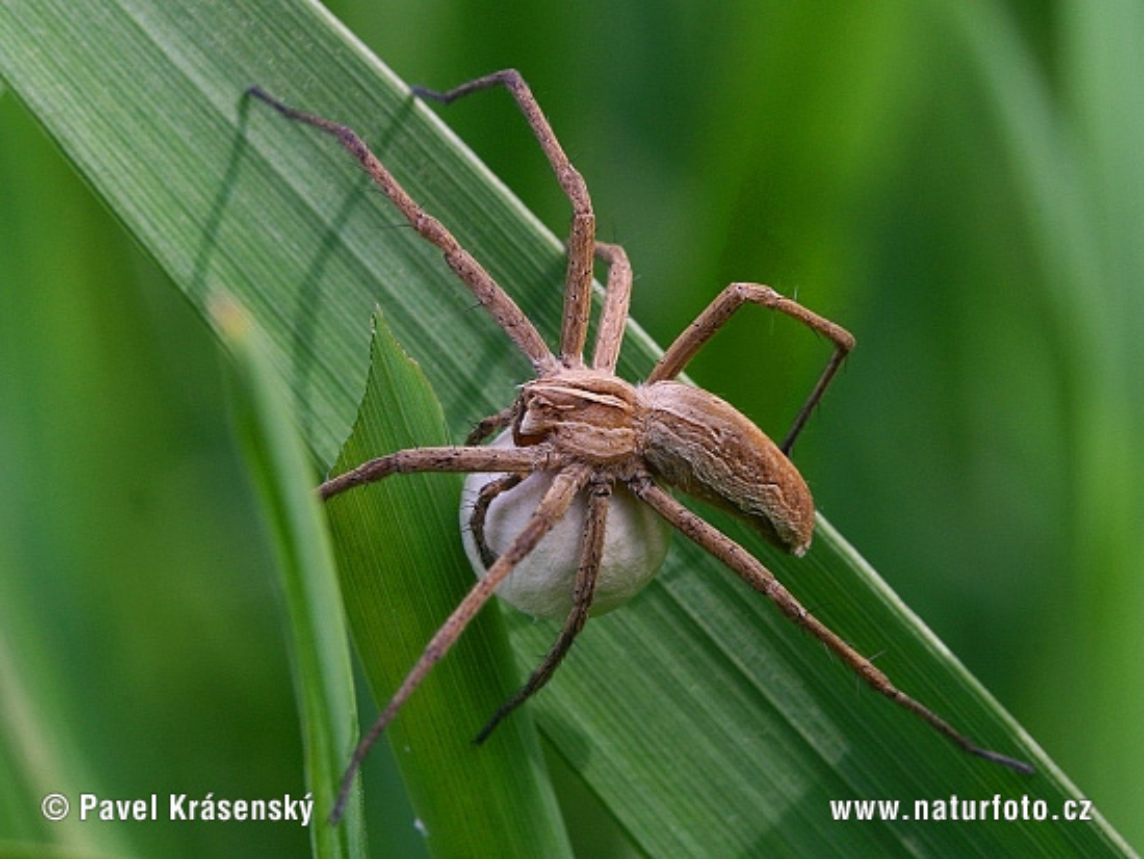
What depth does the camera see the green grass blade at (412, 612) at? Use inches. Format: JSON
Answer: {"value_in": 2.7}
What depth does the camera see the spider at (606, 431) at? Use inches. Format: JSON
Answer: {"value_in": 3.2}
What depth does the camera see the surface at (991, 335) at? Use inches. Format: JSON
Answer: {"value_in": 3.6}
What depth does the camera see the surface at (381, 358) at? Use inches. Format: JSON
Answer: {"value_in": 2.7}
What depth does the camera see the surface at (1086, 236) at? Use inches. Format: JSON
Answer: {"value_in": 3.3}
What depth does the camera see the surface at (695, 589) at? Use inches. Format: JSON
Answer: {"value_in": 3.1}
